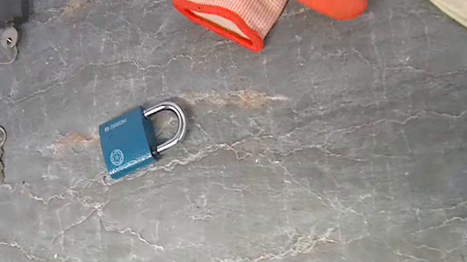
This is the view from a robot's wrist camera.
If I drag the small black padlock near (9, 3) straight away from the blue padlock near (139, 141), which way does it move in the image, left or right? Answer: left
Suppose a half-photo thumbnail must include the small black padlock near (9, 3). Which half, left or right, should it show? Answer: left
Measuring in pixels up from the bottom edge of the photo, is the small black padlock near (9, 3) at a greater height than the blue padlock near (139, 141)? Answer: yes
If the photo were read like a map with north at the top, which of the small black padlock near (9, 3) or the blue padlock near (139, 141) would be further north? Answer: the small black padlock
